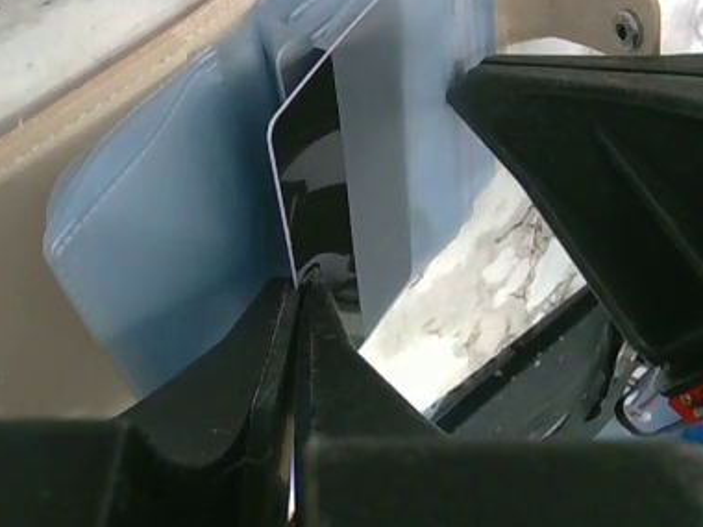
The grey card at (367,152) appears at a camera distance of 16 cm.
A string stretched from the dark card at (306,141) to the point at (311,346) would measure 5 cm.
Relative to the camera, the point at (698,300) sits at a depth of 16 cm.
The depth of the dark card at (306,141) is 14 cm.
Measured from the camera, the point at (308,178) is 14 cm away.
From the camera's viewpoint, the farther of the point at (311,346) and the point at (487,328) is the point at (487,328).
